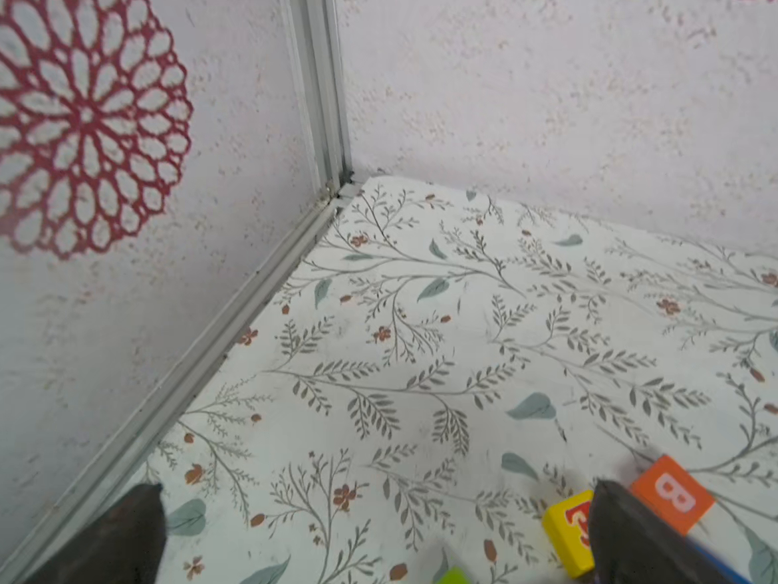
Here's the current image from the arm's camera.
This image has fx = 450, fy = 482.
Hit the yellow block at (567, 515) sideways toward the farthest side edge of the frame. Which way is that, right or left? Answer in JSON. -> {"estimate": "left"}
Suppose a camera move to centre the yellow block at (567, 515) is too small. Which side of centre will the yellow block at (567, 515) still be on, right or left? Answer in JSON. -> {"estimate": "right"}
